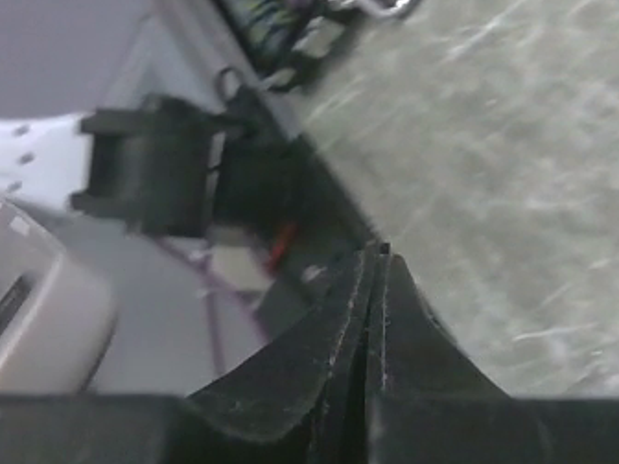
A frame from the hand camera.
Query: Along the viewing direction, how far away is the spot at pixel column 216, row 157?
a) 19 inches b) 9 inches c) 4 inches d) 2 inches
Result: a) 19 inches
Query: how far is the spot at pixel column 168, row 253 from the spot at pixel column 592, row 155 in real life
a) 16 inches b) 111 inches c) 58 inches d) 31 inches
Result: a) 16 inches
Query: Is the camera closer to the spot at pixel column 244, row 35 than to the spot at pixel column 181, row 306?
a) Yes b) No
Result: a) Yes
